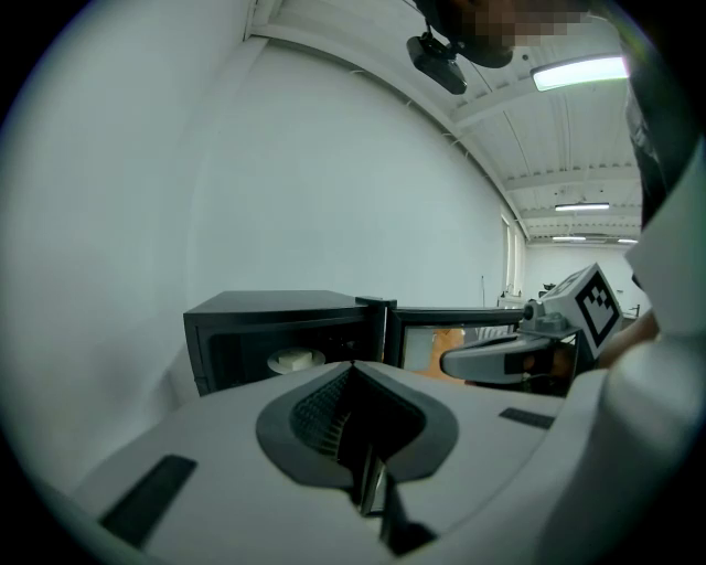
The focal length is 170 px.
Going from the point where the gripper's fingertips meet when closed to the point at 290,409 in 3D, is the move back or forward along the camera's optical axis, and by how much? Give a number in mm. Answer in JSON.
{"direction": "back", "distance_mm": 58}

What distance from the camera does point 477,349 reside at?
5.17 inches

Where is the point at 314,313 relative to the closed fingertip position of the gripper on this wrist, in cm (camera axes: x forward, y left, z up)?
(18.5, 7.8, -0.5)

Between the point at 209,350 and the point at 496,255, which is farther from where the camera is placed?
the point at 496,255

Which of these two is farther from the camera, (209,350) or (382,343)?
(382,343)

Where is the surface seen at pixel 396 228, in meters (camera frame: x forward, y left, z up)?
(1.061, -0.286, 0.355)

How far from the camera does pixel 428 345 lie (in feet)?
1.144

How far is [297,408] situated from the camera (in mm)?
56

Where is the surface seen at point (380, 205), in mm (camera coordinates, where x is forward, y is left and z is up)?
(983, -166, 480)

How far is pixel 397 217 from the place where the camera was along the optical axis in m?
1.062

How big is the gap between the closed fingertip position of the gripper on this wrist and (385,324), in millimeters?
247

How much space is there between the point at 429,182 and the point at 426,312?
1412 millimetres

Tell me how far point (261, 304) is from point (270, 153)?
0.771 meters

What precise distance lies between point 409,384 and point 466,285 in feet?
6.558

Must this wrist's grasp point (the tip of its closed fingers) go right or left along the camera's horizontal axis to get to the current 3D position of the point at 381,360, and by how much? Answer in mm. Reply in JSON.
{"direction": "right", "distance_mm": 53}

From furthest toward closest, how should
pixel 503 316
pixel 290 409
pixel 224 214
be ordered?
pixel 224 214 → pixel 503 316 → pixel 290 409

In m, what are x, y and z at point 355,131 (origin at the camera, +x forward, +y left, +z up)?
(0.864, -0.014, 0.978)

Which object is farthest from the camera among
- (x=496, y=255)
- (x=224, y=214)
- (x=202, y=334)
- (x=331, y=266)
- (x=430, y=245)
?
(x=496, y=255)

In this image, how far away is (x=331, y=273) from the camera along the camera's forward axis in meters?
0.841

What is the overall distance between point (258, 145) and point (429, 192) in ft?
4.225

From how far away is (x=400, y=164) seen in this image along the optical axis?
3.512 ft

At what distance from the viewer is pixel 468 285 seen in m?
1.679

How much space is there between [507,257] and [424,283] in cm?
324.6

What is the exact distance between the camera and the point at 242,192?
23.52 inches

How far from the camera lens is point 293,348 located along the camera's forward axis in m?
0.450

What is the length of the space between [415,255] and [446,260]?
453mm
